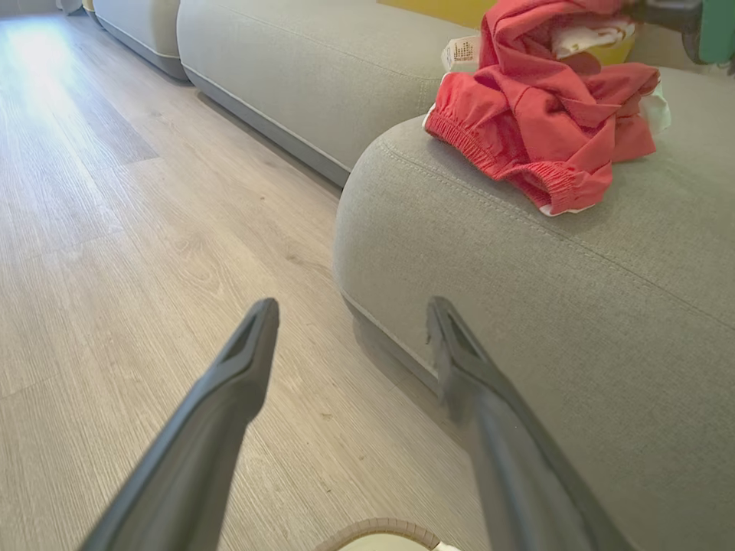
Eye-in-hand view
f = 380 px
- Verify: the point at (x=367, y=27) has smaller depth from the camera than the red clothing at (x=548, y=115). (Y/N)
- N.
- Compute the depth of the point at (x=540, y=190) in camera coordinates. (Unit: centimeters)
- The camera is 32.8 cm from the point at (x=540, y=190).
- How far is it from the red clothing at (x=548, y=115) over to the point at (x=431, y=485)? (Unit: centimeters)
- They're about 44.4 cm apart.
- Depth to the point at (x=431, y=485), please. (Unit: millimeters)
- Approximately 481 mm.
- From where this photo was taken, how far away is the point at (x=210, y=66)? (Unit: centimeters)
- Estimated at 115.6 cm.
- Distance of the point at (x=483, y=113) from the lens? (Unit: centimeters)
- It's roughly 32.7 cm from the lens.
